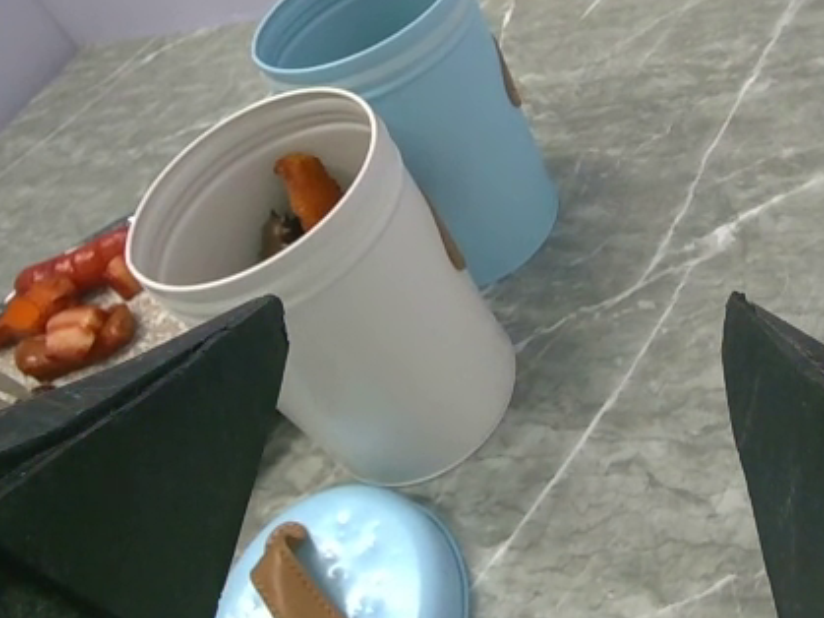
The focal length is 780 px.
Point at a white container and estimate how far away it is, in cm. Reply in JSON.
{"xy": [400, 374], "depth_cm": 31.1}
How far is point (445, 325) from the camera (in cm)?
32.2
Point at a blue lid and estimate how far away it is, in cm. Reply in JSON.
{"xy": [378, 552], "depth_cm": 31.0}
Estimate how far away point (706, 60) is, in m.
0.498
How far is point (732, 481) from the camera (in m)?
0.312
